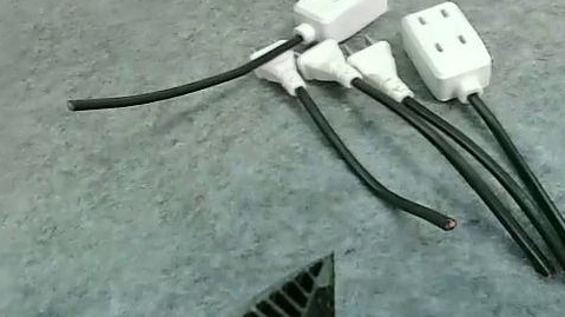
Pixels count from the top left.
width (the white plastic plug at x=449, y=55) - 3.2 cm.
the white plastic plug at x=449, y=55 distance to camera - 24.9 cm.
